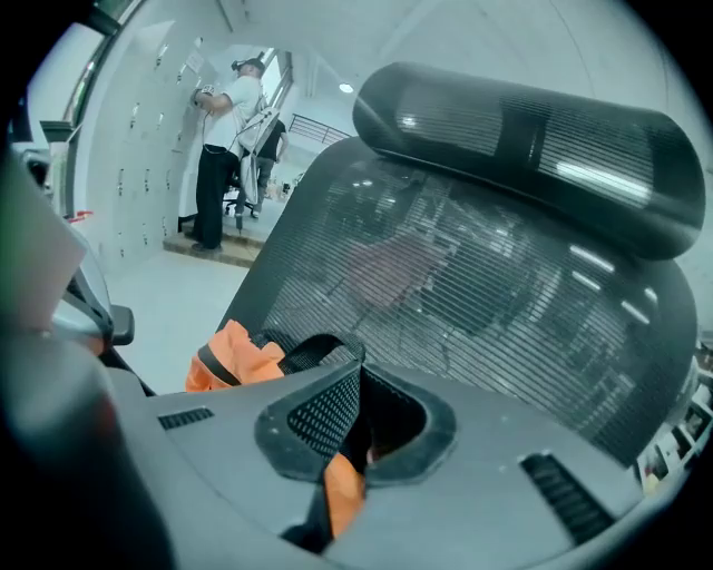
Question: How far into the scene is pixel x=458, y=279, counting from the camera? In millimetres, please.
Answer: 137

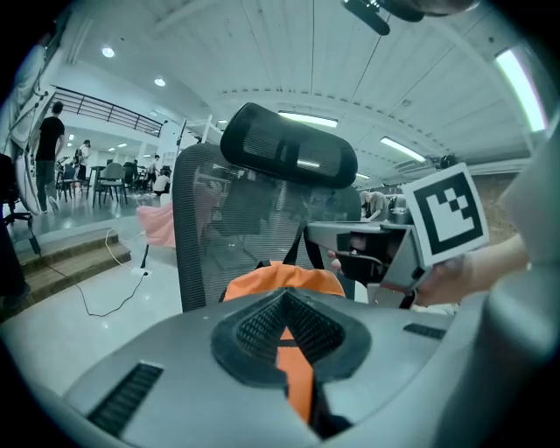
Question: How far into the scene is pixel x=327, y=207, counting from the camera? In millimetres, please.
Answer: 382

